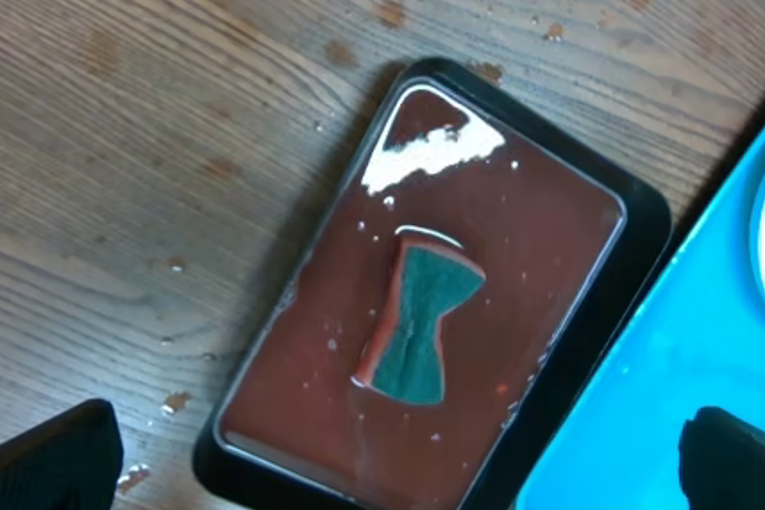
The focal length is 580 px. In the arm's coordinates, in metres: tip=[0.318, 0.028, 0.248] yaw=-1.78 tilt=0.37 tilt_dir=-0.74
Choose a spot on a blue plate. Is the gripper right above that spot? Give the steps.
Blue plate: at (705, 351)
Where the gripper would land: (319, 225)
Error right in the image ~ 0.264 m
Error up in the image ~ -0.093 m
Image right, in the arm's axes = (cos(yaw), sin(yaw)) = (cos(-1.78), sin(-1.78)) = (-0.208, -0.978)
Image up, in the arm's axes = (-sin(yaw), cos(yaw)) = (0.978, -0.208)
Move = error right * image right + error up * image up = 0.264 * (-0.208, -0.978) + (-0.093) * (0.978, -0.208) = (-0.146, -0.239) m
Goal = tip + move = (0.318, 0.028) + (-0.146, -0.239) = (0.172, -0.211) m
Distance to move = sqrt((-0.146)**2 + (-0.239)**2) = 0.280 m
Lined up (within 0.02 m)? 0.280 >= 0.02, so no
